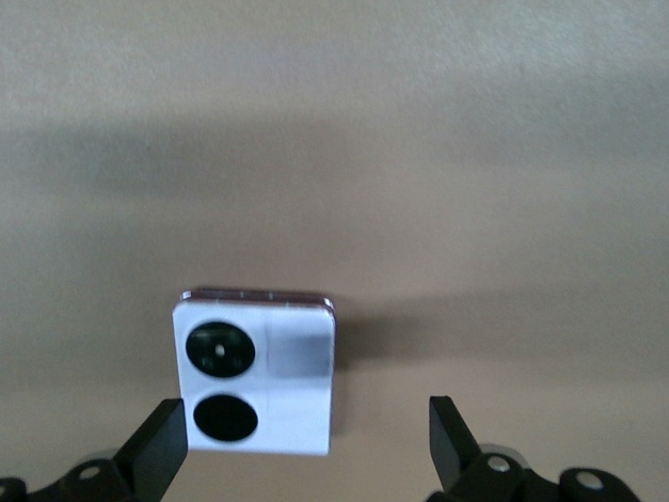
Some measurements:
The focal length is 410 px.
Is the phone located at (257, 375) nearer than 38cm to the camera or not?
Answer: Yep.
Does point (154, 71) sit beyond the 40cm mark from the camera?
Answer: Nope.
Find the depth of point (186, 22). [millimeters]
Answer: That's 155mm.
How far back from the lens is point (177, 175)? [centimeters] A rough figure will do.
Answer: I'd say 17cm.
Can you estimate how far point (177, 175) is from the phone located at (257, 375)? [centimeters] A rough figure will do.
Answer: About 9cm apart.
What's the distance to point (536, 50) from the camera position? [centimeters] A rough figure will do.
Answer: That's 15cm.
